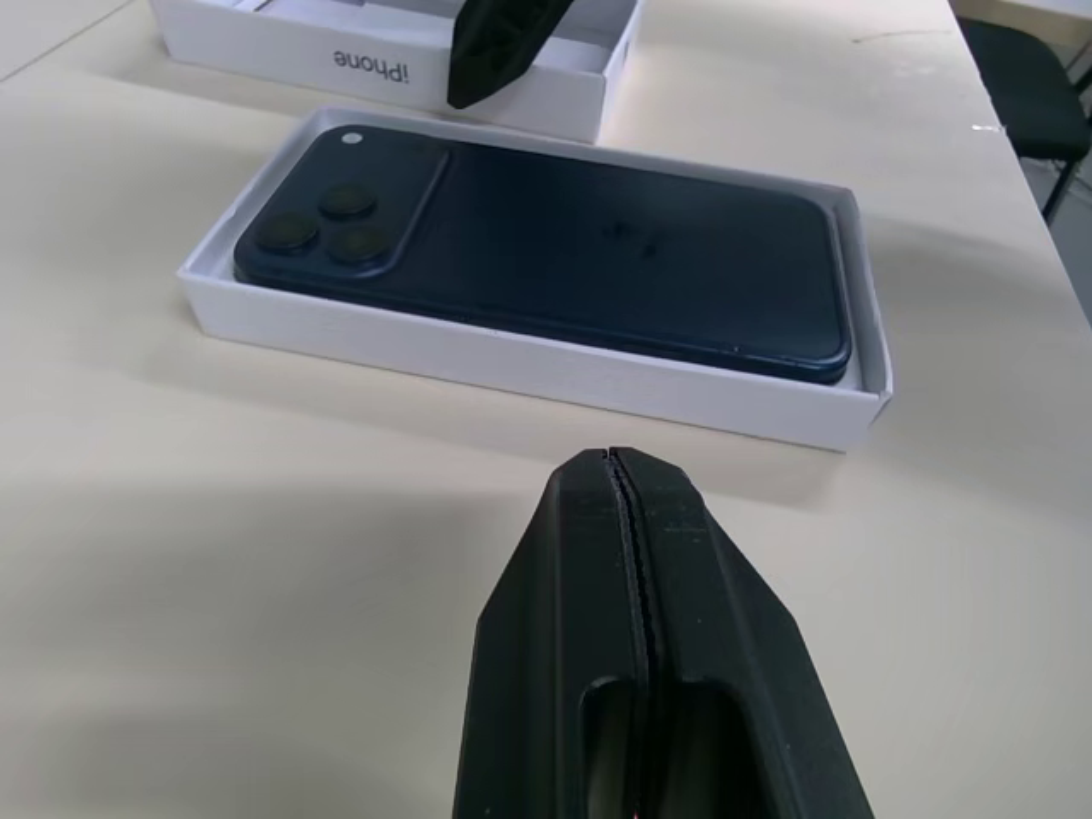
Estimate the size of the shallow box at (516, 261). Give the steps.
True size ≈ 17.1 cm
Endpoints: (229, 209), (881, 327)
Apparent size = √((881 − 229)² + (327 − 209)²) = 663 px
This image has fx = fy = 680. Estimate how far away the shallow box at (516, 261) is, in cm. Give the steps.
Distance from the camera = focal length × true size ÷ apparent size = 680 × 17.1 ÷ 663 = 17.5 cm
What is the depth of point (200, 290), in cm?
16.0
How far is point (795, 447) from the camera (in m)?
0.172
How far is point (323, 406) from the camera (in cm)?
16.6
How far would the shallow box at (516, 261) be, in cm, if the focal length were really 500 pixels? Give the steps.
Distance from the camera = focal length × true size ÷ apparent size = 500 × 17.1 ÷ 663 = 12.9 cm
